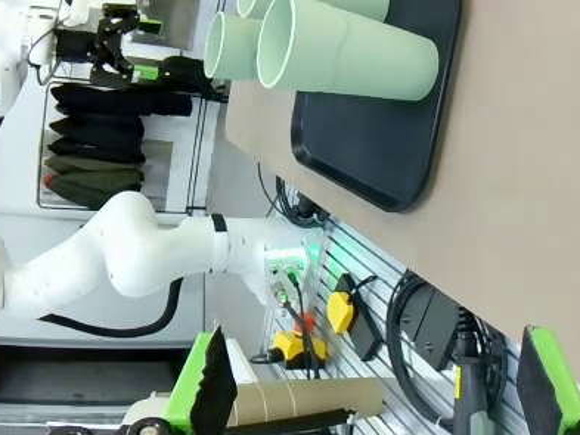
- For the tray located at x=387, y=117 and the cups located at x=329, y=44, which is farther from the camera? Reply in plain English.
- The tray is further.
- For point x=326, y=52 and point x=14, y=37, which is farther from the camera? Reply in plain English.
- Point x=14, y=37 is further.
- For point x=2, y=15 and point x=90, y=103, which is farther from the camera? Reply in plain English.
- Point x=90, y=103 is further.
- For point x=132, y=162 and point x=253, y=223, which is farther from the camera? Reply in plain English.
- Point x=132, y=162 is further.
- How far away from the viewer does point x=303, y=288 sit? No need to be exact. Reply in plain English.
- Looks like 1.03m.
